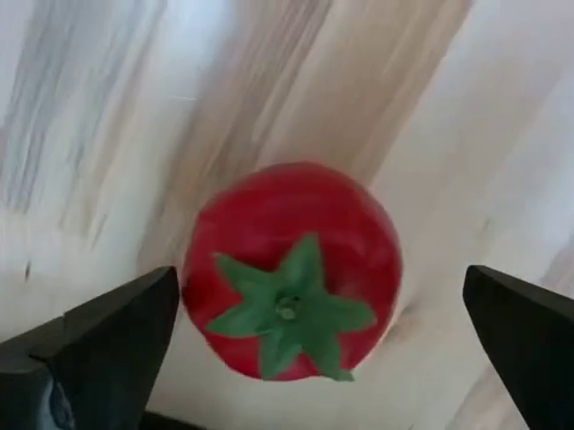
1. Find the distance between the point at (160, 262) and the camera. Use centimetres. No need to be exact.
16
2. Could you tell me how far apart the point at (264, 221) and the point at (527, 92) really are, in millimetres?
119
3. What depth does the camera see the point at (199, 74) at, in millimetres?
137
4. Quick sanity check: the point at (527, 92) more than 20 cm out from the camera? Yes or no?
no
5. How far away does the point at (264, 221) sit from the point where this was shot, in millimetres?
102
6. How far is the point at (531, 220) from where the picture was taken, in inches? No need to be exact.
7
